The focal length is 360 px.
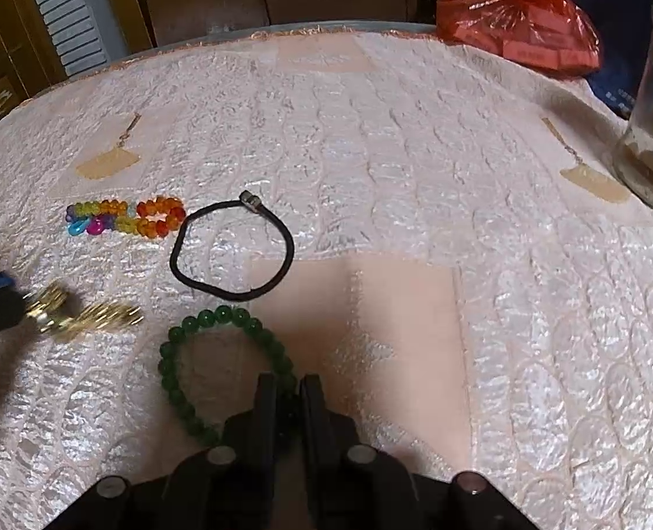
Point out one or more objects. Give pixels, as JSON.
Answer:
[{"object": "colourful bead bracelet", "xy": [124, 218]}, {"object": "green bead bracelet", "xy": [206, 339]}, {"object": "chain", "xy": [89, 318]}, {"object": "black cord bracelet", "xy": [232, 251]}, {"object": "red plastic bag", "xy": [520, 13]}]

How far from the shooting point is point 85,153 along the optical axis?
263mm

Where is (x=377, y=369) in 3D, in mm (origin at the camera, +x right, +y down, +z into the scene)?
(20, 39, 129)

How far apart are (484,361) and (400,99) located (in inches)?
8.90

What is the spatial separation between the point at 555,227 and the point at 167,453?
0.223 metres

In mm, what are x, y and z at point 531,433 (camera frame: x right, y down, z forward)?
(81, 61, 109)

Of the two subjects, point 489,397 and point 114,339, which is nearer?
point 489,397

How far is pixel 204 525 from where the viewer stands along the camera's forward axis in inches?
2.02

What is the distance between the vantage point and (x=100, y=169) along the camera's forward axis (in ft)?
0.783

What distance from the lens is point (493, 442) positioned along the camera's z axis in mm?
109

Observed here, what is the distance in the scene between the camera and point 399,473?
69 mm

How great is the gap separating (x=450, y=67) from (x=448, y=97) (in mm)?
89

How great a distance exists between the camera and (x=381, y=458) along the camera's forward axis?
0.075 metres

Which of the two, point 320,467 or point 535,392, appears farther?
point 535,392

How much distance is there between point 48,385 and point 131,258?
8.2cm

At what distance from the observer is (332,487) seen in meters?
0.069

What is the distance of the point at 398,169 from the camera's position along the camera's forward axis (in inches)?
8.15

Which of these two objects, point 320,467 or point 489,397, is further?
point 489,397
